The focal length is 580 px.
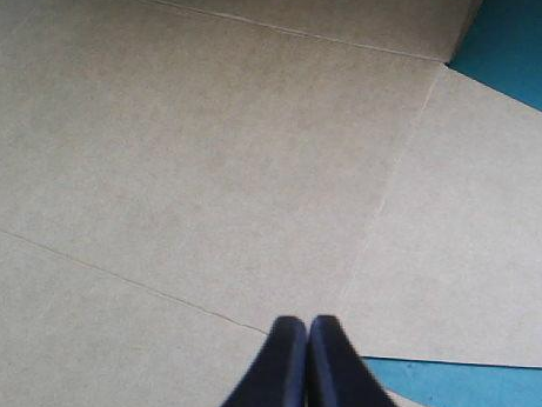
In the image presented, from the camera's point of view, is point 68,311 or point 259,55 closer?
point 68,311

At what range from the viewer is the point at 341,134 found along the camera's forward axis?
307 mm

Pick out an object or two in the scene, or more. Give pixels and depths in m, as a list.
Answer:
- box (193, 161): 0.311 m

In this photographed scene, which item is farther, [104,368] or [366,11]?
[366,11]

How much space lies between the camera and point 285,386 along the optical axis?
0.089m

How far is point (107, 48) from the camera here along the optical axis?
1.203ft

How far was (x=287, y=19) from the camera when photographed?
360 mm

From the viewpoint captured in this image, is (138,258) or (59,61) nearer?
(138,258)

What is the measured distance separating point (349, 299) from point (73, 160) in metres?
0.170

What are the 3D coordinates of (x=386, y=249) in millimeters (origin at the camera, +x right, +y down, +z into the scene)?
(54, 22, 269)

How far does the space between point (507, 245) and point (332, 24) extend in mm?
172

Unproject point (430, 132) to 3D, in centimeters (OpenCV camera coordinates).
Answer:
(8.4, -3.7, 30.0)

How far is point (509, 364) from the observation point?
0.234m

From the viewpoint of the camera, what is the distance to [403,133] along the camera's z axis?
0.992 feet

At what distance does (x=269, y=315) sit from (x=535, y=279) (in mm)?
118

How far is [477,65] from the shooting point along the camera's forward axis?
322 millimetres

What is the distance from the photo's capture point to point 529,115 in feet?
0.977

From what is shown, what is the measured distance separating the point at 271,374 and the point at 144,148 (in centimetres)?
24.4
